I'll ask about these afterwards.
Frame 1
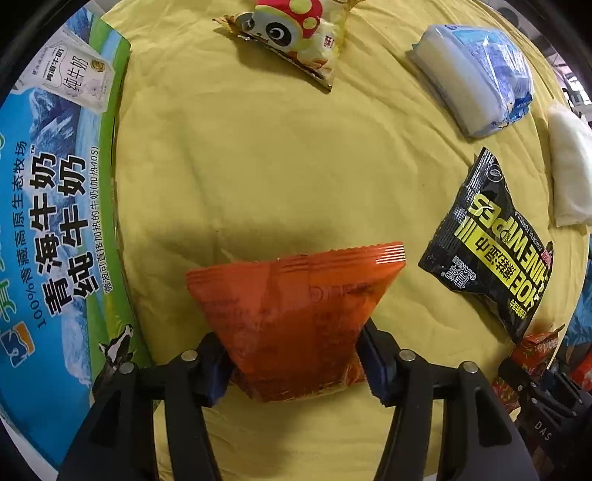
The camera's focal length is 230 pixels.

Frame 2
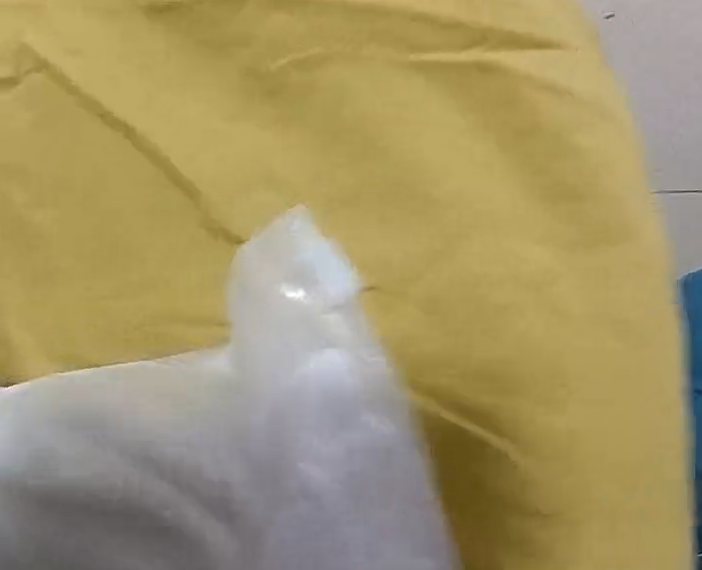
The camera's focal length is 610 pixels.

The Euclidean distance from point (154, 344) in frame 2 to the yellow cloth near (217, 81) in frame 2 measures 7.1 cm.
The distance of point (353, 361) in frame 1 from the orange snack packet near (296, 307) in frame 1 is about 4.3 cm.
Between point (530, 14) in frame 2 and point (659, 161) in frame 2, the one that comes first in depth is point (530, 14) in frame 2.
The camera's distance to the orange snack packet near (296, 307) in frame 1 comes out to 7.2 cm.
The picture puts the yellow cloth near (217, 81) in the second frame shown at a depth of 15.2 cm.
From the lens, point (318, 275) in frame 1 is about 7.1 cm away.
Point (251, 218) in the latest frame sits 14.6 cm from the camera.
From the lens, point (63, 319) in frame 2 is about 14.7 cm away.
